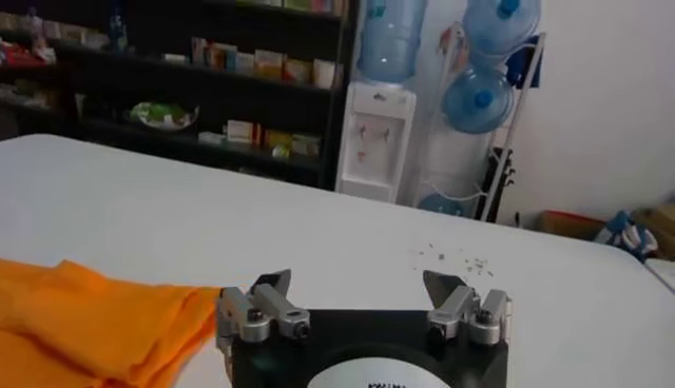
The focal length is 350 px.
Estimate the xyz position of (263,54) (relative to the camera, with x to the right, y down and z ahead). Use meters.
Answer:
(-0.402, -0.722, 1.763)

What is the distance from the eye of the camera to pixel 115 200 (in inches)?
21.11

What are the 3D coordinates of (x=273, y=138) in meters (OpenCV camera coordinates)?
(-0.378, -0.316, 1.923)

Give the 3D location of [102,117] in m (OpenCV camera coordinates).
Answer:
(-1.362, -0.444, 1.954)

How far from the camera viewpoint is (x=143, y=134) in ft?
6.039

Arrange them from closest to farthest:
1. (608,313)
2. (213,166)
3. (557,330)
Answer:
(557,330) < (608,313) < (213,166)

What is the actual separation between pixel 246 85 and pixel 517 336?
6.153 feet

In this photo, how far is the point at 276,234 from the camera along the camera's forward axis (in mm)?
510

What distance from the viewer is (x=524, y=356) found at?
358 mm

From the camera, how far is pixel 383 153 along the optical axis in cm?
160.5

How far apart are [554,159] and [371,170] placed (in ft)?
3.360

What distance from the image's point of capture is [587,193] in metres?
1.891

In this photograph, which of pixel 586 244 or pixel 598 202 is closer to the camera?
pixel 586 244

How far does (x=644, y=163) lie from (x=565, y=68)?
0.678m

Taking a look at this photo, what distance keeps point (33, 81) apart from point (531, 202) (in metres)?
3.166

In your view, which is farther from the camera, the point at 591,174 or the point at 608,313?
the point at 591,174

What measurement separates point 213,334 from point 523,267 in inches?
17.23

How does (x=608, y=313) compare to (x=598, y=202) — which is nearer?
(x=608, y=313)

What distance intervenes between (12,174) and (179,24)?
1.616 m

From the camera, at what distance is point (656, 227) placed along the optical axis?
168.5cm

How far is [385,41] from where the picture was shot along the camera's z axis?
1.470m

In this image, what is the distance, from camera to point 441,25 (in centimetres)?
167.0

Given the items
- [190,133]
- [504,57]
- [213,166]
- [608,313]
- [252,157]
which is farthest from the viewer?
[213,166]
